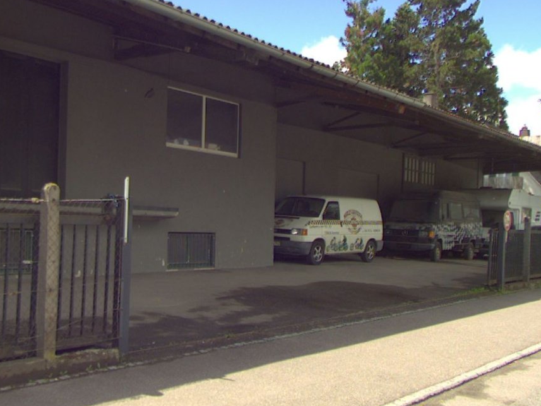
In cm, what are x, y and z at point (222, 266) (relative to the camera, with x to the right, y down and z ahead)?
(-114, 144, 1480)

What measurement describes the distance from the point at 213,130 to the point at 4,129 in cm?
549

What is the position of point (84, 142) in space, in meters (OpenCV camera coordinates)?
(-3.55, -1.13, 11.67)

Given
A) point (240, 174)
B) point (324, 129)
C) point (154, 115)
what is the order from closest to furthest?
point (154, 115) → point (240, 174) → point (324, 129)

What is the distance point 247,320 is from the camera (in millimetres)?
8624

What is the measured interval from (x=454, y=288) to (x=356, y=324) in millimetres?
6044

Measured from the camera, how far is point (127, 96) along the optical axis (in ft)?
41.1

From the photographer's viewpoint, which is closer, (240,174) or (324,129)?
(240,174)

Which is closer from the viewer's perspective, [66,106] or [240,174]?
[66,106]

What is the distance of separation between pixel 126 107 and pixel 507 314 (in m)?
7.82

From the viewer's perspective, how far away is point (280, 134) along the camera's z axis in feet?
63.8

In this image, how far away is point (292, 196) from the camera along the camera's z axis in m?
18.7

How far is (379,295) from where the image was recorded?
39.9ft

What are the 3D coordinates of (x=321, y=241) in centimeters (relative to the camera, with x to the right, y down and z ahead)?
(131, 102, 1755)

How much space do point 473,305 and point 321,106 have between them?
10565 millimetres

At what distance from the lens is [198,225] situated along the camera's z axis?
562 inches

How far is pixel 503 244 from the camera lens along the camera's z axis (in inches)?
600

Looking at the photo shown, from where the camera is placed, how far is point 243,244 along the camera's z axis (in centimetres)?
1563

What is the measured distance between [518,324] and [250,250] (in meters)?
6.95

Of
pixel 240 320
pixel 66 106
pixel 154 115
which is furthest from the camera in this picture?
pixel 154 115

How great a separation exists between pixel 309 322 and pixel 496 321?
3292 millimetres

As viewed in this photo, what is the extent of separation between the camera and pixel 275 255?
19.0m

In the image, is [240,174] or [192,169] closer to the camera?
[192,169]
